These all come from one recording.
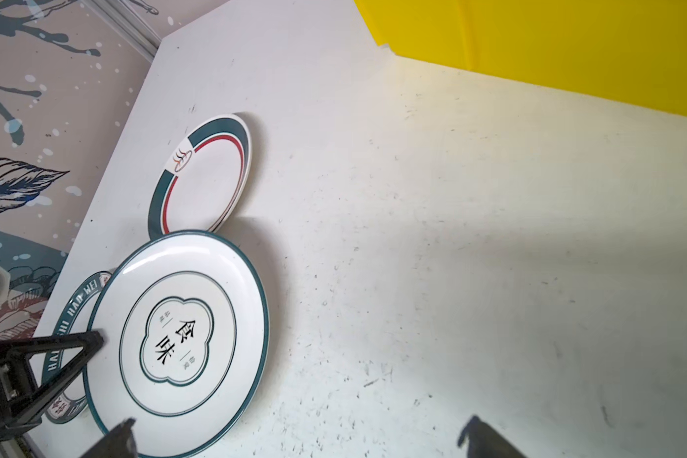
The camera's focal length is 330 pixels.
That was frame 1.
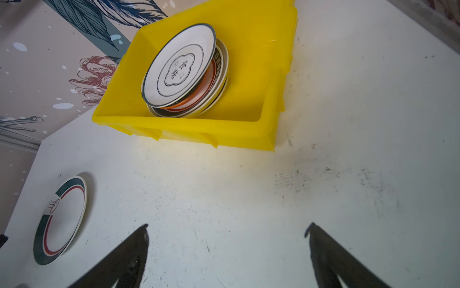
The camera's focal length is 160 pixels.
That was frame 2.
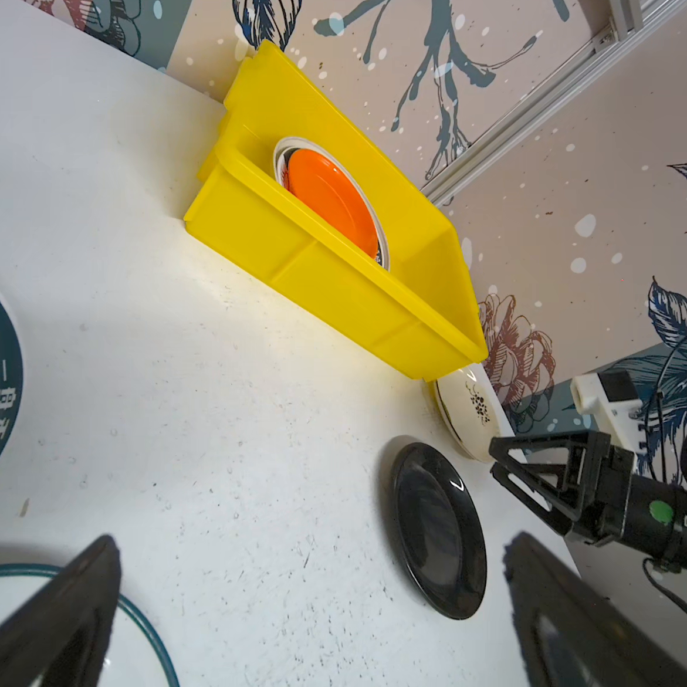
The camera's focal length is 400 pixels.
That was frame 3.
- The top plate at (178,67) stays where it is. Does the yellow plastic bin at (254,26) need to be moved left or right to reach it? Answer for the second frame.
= left
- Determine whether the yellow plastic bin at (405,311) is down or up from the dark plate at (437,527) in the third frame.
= up
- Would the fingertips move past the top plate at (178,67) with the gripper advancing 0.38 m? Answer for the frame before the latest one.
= yep
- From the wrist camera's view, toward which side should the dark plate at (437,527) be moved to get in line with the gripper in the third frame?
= left
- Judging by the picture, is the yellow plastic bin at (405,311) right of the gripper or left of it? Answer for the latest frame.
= right
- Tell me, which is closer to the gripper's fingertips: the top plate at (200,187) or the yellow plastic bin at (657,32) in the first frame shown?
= yellow plastic bin
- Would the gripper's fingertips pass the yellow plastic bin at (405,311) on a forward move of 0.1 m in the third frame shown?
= nope
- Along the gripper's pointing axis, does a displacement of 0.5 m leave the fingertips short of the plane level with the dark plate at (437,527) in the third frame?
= nope
